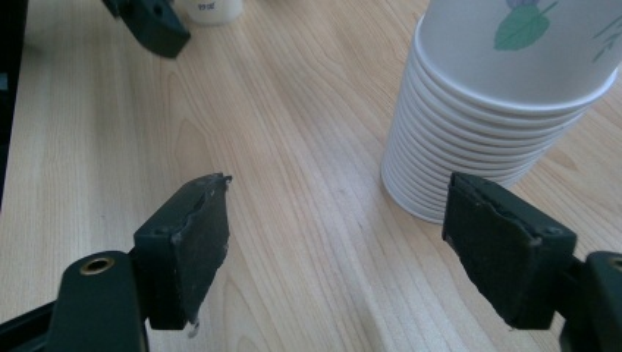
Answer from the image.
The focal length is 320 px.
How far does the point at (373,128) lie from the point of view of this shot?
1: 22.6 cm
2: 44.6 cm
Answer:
1
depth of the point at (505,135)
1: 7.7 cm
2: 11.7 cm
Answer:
2
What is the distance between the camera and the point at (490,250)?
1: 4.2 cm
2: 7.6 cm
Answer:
2
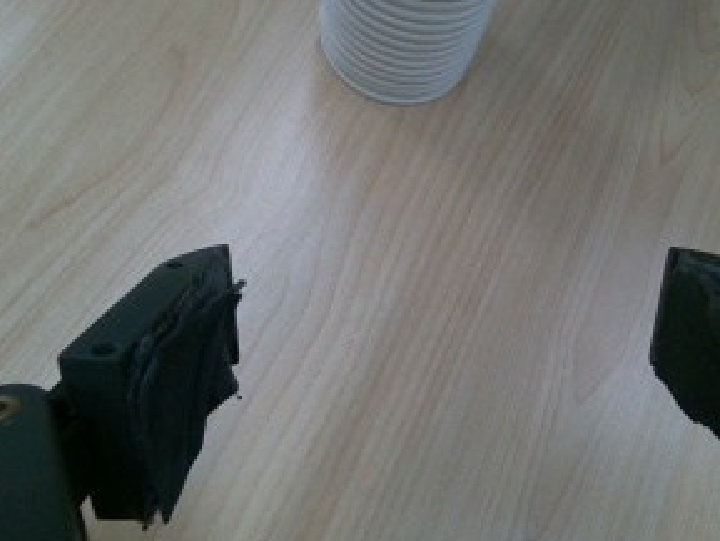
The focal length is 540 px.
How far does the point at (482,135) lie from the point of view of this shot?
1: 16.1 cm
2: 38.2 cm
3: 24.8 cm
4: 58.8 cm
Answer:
3
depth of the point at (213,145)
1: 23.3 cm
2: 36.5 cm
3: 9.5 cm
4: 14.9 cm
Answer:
1
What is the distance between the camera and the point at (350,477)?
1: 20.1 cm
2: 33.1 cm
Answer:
1
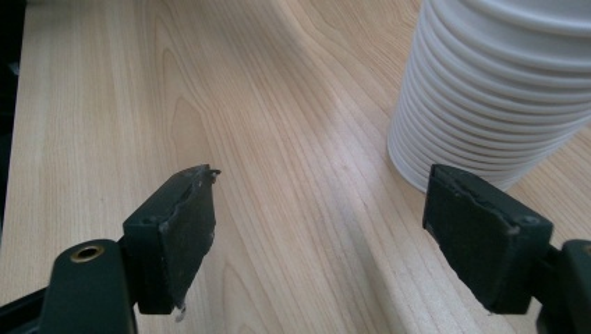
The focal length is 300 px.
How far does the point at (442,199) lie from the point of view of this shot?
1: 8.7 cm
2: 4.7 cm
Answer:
1
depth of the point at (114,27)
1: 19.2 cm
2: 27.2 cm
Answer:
2
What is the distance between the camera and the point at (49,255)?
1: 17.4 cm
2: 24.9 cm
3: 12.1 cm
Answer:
1
